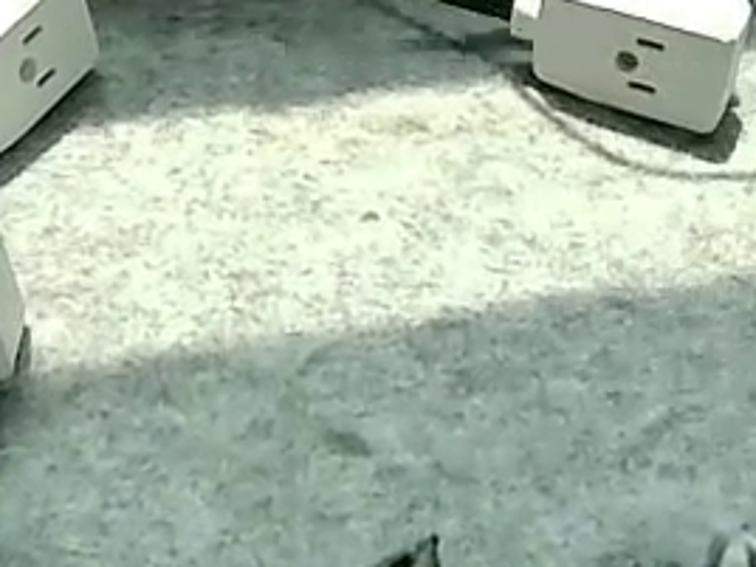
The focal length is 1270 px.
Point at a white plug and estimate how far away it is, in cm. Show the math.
Location: (638, 40)
Endpoints: (534, 45), (743, 45)
Apparent span = 743 − 534 = 209 px
Real span ≈ 5.1 cm
Depth = focal length × real span / apparent span = 1270 × 5.1 / 209 = 31.0 cm
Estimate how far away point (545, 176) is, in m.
0.303
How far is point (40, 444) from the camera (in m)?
0.238
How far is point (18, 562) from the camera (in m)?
0.221
